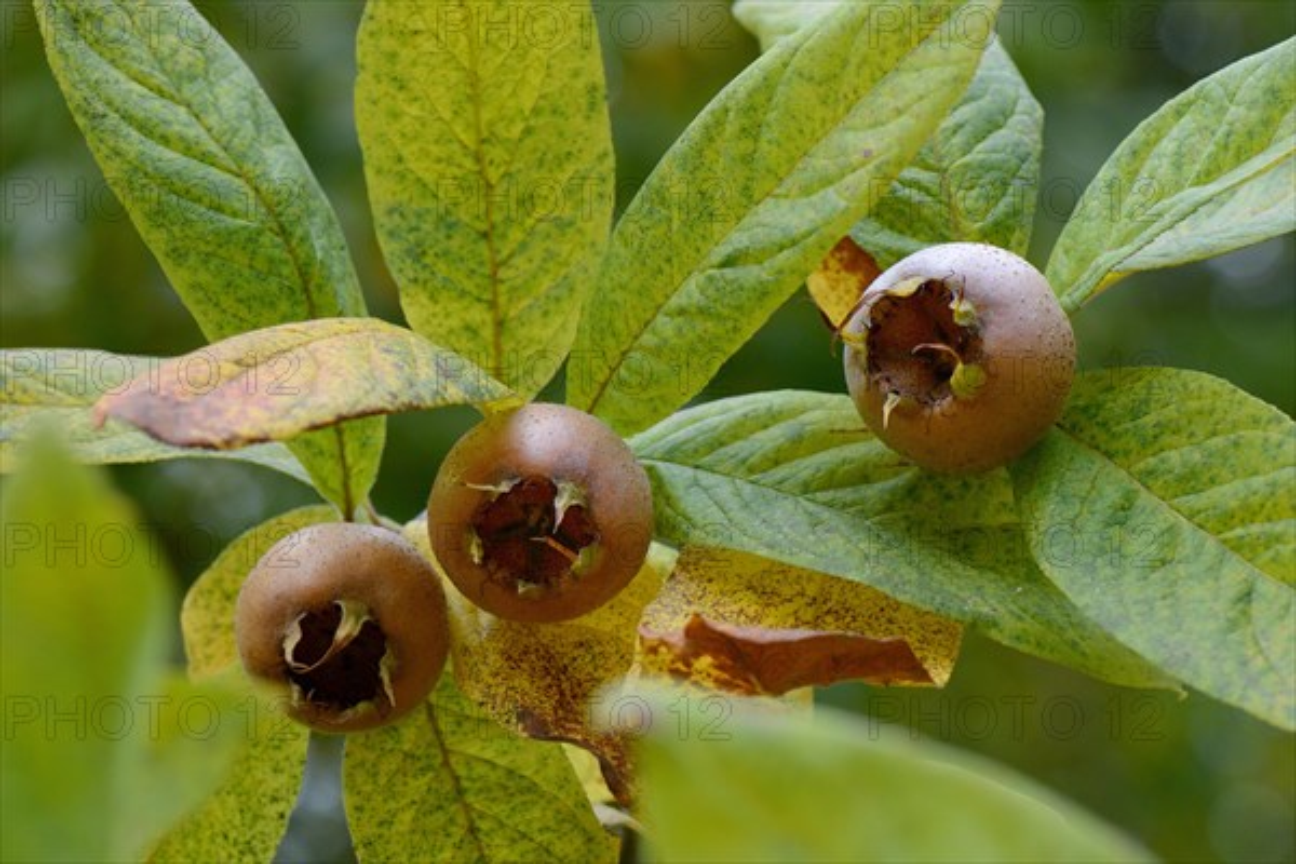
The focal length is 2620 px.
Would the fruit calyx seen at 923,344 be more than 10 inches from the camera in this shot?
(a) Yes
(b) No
a
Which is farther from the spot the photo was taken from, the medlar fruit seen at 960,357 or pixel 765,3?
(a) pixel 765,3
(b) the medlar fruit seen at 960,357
a
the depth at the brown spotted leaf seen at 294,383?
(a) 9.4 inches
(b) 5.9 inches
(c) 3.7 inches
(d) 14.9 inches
d
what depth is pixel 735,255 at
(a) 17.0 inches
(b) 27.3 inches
a
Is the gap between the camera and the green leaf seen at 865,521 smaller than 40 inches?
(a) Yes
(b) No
a
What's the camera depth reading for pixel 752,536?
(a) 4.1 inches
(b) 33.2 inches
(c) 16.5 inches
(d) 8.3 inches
c
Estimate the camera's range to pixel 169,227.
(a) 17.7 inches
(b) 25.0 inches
a
